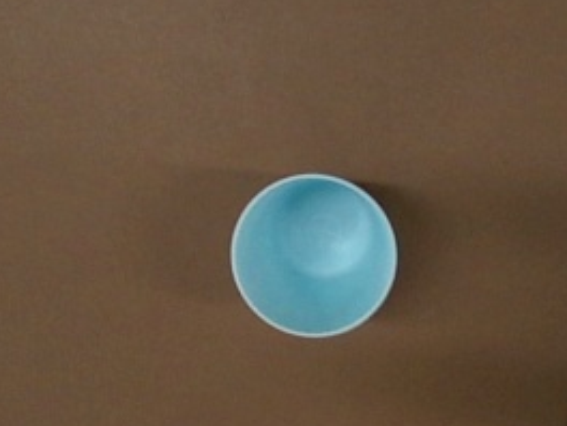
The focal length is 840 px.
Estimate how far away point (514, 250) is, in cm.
45.8
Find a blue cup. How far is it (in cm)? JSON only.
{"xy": [312, 254], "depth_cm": 46.3}
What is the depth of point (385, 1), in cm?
43.3
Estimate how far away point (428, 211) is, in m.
0.457
